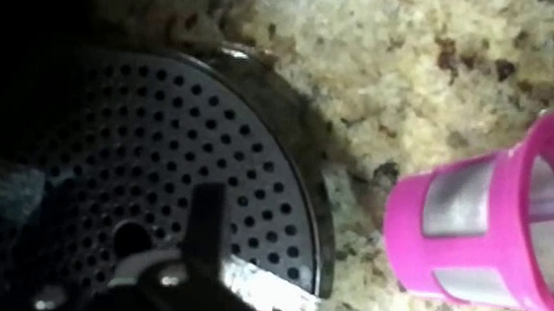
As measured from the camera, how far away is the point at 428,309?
221 mm

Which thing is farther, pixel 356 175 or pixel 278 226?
pixel 356 175

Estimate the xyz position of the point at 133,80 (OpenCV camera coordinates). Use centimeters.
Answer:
(-4.2, -2.2, 21.1)

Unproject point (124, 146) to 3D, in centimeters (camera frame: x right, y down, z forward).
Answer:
(-4.6, -0.3, 22.0)

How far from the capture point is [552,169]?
0.558 ft

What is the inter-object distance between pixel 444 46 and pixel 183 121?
78mm

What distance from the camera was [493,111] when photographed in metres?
0.206

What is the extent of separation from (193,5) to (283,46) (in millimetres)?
35

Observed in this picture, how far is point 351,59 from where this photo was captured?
220mm

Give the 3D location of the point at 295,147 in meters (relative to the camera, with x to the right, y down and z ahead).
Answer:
(0.005, -0.002, 0.203)

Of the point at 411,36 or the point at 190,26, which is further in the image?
the point at 190,26

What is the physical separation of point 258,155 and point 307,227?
2.4 cm

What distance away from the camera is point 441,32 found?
20.9cm

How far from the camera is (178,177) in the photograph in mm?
210

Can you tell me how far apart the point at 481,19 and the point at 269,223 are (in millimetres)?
83

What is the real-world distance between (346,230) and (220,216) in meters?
0.091

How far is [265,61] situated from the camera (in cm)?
23.1

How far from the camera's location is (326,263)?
0.205 metres

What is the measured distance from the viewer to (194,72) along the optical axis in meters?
0.203

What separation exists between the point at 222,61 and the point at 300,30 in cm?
2.8
